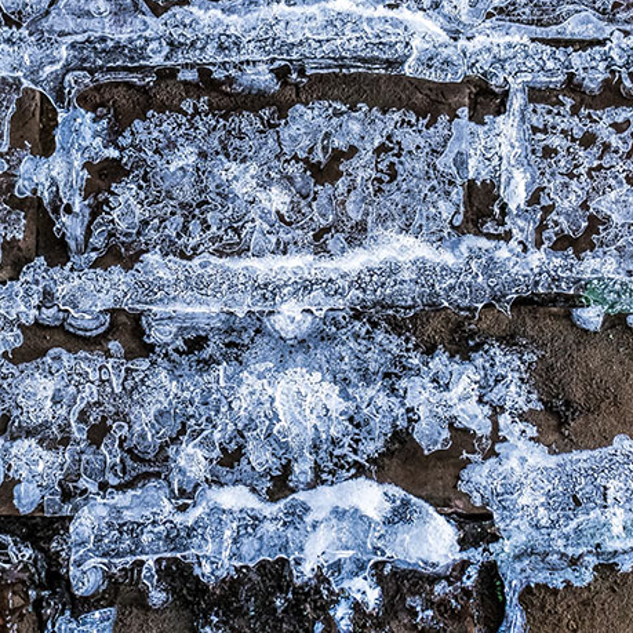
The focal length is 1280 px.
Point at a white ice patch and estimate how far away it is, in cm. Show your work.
Pixel: (265, 535)
Edge pixels: (69, 535), (458, 535)
Size in pixels = 458 − 69 = 389 px
Actual size ≈ 10.2 cm
Distance = focal length × actual size / size in pixels = 1280 × 10.2 / 389 = 33.6 cm
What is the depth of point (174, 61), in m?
0.340
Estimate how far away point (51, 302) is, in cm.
33.7
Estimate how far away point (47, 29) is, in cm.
34.0
